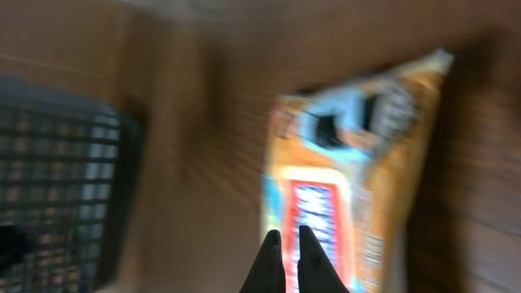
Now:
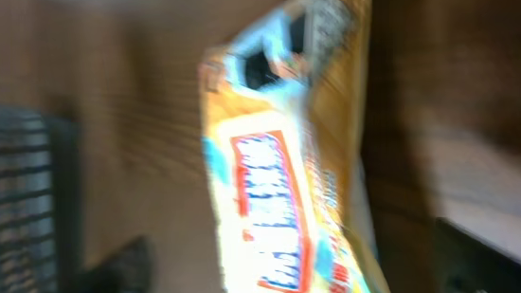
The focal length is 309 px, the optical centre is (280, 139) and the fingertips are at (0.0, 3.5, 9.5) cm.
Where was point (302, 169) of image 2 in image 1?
[351, 225]
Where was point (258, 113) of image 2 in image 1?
[319, 167]
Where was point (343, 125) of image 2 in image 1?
[395, 198]
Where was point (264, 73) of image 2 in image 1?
[331, 136]
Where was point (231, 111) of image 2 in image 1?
[295, 159]
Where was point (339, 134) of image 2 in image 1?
[390, 205]
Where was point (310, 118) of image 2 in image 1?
[366, 185]
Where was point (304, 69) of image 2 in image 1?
[368, 144]
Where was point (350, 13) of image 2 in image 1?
[416, 107]
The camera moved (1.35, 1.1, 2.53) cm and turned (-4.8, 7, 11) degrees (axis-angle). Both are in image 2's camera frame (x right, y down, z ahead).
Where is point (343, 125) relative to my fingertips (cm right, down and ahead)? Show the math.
Same point in image 1: (395, 198)
Lens distortion: small
Without the rotation = (395, 198) rotated by (4.8, -7, -11) degrees = (359, 152)
Parallax in y = 152 − 125 = 27 px
Pixels from centre = 152 − 139 = 13 px
Depth = (focal length × move down − pixels from centre × move ahead) / parallax = (309 × 1.1 − 13 × 2.53) / 27 = (339.9 − 32.89) / 27 = 307.01 / 27 = 11.4 cm
Right of the camera = (x − centre x) × depth / focal length = (343 − 280) × 11.4 / 309 = 2.3 cm
Down from the camera = (y − centre y) × depth / focal length = (125 − 139) × 11.4 / 309 = -0.5 cm
From the fingertips = (right, down, depth) − fingertips = (2.3, -0.5, 11.4) − (0.0, 3.5, 9.5) = (2.3, -4.0, 1.9) cm
Would closing now pinch that exact spot? no
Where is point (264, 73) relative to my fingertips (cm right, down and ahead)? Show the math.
Same point in image 1: (331, 136)
Lens distortion: small
Without the rotation = (331, 136) rotated by (4.8, -7, -11) degrees = (289, 104)
Parallax in y = 104 − 73 = 31 px
Pixels from centre = 104 − 139 = -35 px
Depth = (focal length × move down − pixels from centre × move ahead) / parallax = (309 × 1.1 − (-35) × 2.53) / 31 = (339.9 − (-88.55)) / 31 = 428.45 / 31 = 13.8 cm
Right of the camera = (x − centre x) × depth / focal length = (264 − 280) × 13.8 / 309 = -0.7 cm
Down from the camera = (y − centre y) × depth / focal length = (73 − 139) × 13.8 / 309 = -2.9 cm
From the fingertips = (right, down, depth) − fingertips = (-0.7, -2.9, 13.8) − (0.0, 3.5, 9.5) = (-0.7, -6.4, 4.3) cm
Would closing now pinch that exact spot? no
